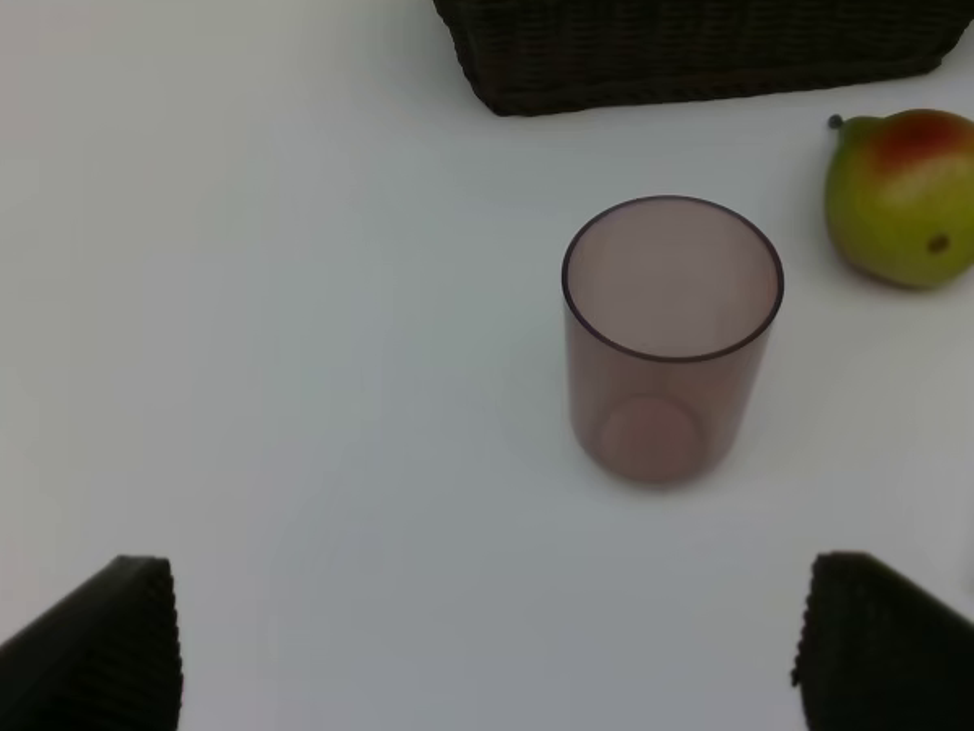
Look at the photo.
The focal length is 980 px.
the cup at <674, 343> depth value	34.0 centimetres
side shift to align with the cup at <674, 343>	right by 7.1 centimetres
